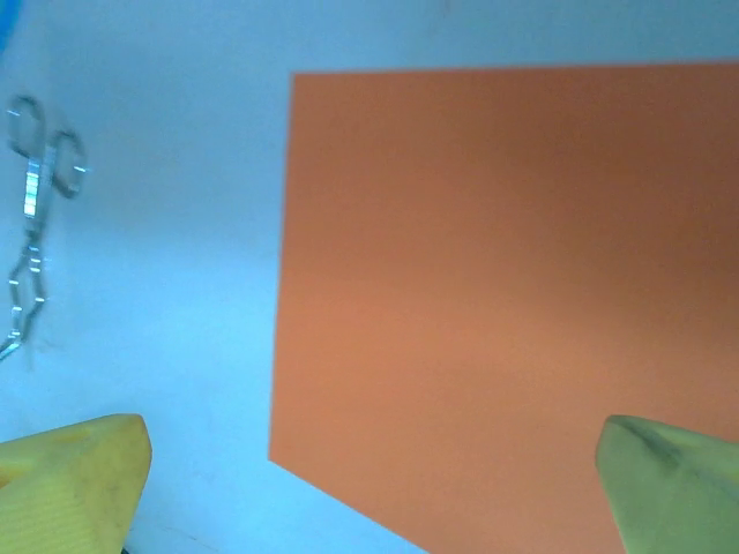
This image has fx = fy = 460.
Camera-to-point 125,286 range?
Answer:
30 cm.
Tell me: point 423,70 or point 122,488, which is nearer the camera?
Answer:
Point 122,488.
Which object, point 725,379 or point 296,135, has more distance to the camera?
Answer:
Point 296,135.
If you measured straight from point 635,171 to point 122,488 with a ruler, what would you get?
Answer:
15 cm.
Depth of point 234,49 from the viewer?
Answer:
22 cm.
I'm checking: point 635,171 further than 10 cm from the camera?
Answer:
Yep.
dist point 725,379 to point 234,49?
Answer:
24 cm.
